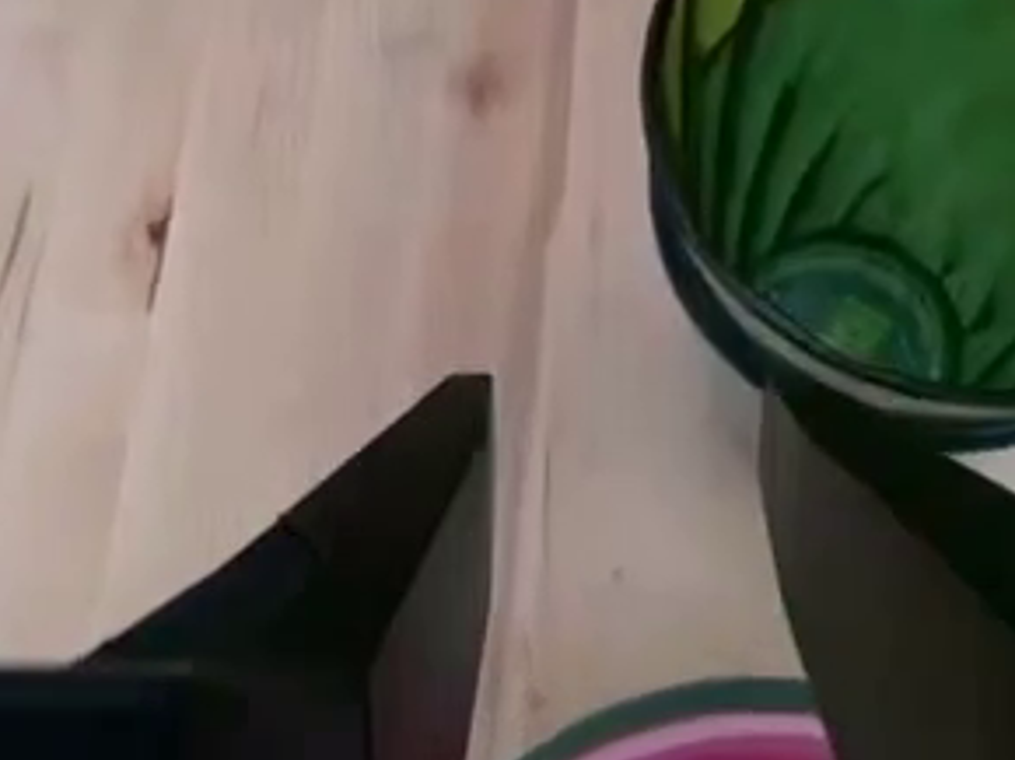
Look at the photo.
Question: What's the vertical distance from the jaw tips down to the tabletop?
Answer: 8.9 inches

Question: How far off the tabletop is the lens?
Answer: 13.2 inches

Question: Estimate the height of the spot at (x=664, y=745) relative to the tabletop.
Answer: 4.0 inches

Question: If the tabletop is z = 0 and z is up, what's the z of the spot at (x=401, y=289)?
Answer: 0.0 inches

